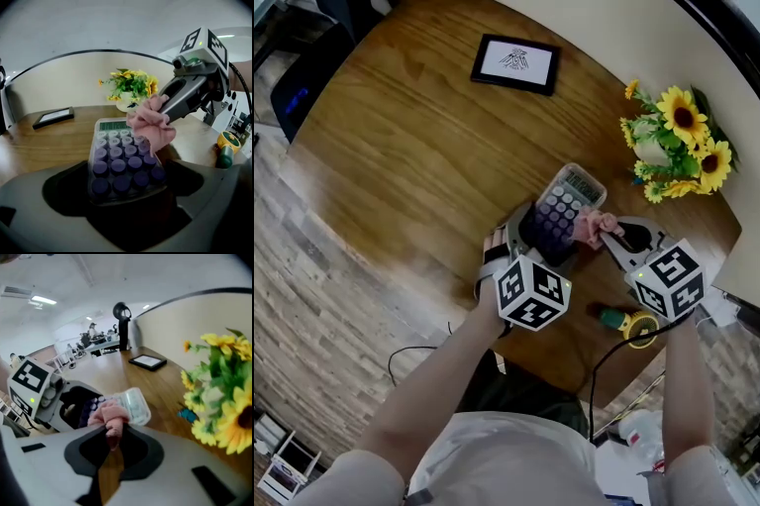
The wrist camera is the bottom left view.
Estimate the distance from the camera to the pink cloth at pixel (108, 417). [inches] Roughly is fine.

About 4 in.

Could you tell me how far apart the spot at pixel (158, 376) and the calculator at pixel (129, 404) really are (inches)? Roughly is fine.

About 7 in.

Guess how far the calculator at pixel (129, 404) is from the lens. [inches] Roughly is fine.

About 6 in.

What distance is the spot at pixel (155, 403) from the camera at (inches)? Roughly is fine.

About 7 in.

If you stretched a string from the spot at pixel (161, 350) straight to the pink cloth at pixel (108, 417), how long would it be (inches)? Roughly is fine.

About 18 in.

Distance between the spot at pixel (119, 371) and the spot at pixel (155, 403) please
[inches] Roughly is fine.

About 8 in.

